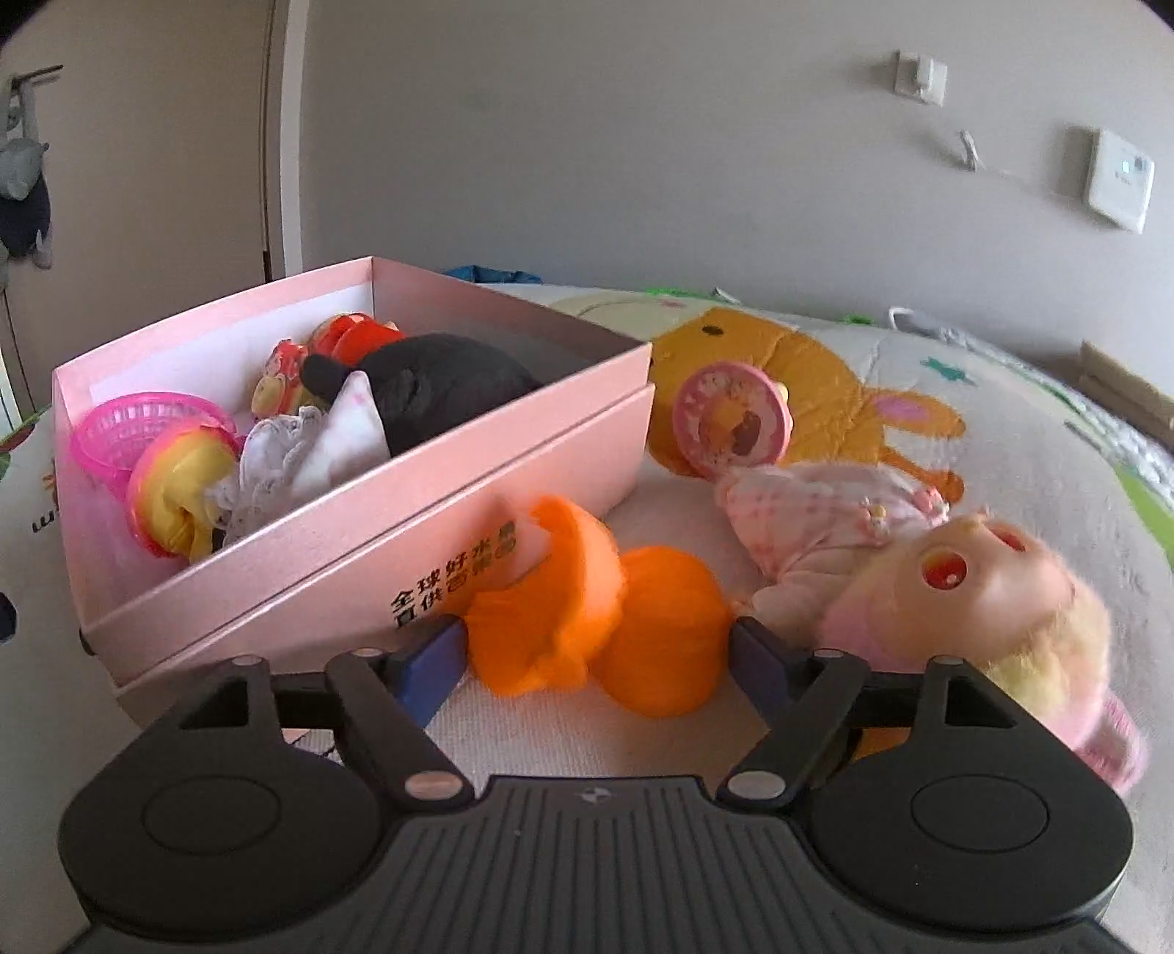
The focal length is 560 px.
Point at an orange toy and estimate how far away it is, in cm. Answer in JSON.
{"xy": [536, 634], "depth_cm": 13.4}
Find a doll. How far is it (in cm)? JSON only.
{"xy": [894, 584], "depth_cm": 12.8}
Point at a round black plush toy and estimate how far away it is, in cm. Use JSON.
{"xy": [430, 382], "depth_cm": 15.2}
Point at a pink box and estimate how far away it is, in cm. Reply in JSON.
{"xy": [303, 591], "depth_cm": 11.1}
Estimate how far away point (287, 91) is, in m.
0.99
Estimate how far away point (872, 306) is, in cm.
84.3
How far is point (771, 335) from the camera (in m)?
0.34
